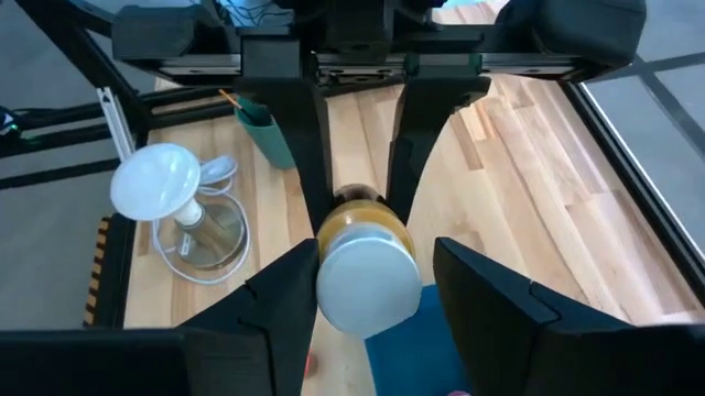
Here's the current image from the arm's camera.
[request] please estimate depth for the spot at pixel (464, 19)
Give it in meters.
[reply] ~0.715m
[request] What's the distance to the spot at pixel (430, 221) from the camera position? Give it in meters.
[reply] ~0.512m
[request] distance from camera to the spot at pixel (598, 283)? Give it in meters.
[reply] ~0.455m
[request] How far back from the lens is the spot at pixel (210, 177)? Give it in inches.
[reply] ~21.6in
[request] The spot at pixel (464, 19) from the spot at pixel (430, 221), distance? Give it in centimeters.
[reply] ~45.6cm
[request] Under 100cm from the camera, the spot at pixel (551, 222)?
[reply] Yep
